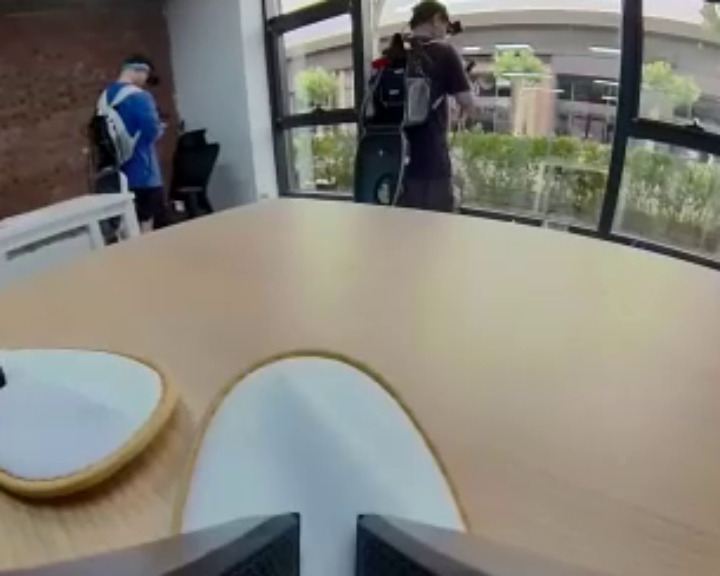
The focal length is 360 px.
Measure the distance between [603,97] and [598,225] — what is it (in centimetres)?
71.4

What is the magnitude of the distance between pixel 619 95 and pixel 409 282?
210.5cm

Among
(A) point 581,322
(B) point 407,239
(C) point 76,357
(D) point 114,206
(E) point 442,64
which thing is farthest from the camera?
(E) point 442,64

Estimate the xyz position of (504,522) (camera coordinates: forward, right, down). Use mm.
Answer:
(108, 54, 83)

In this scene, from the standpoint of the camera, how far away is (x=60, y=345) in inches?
8.79

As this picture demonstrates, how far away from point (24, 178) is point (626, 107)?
4.07m

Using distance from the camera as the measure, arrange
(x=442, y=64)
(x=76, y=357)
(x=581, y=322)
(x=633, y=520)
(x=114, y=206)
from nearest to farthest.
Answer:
(x=633, y=520), (x=76, y=357), (x=581, y=322), (x=114, y=206), (x=442, y=64)

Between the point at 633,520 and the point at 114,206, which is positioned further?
the point at 114,206

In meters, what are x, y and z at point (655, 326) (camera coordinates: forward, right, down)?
(0.238, 0.233, 0.023)

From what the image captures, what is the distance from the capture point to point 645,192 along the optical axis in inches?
67.17

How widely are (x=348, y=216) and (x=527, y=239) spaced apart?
10.71 inches

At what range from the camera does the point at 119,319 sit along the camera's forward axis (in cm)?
26.2

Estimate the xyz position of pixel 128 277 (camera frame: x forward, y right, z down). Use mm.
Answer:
(360, -261, -18)

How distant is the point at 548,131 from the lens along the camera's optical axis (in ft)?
6.37

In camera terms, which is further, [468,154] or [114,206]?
[468,154]

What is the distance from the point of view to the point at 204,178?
8.425 ft

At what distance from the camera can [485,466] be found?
133 mm

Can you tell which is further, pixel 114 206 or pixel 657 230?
pixel 657 230

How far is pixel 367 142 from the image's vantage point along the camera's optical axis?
5.368ft

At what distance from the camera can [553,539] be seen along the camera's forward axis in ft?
0.33

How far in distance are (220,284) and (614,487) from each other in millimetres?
326

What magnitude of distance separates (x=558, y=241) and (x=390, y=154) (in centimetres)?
128.1

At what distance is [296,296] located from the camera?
0.965 ft
